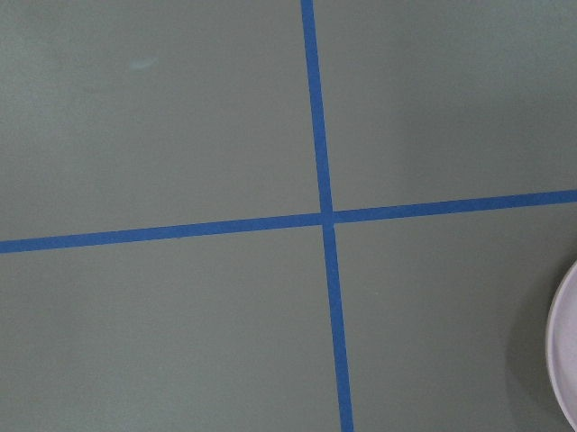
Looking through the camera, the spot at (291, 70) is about 347 mm away.
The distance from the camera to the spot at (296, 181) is 344 mm.
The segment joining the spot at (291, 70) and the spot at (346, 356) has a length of 239 mm.
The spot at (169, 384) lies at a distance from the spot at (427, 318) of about 217 mm.
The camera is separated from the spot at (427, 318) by 337 mm.
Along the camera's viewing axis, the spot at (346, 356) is 338 mm out.
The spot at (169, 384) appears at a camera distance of 341 mm.
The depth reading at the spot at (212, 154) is 346 mm.
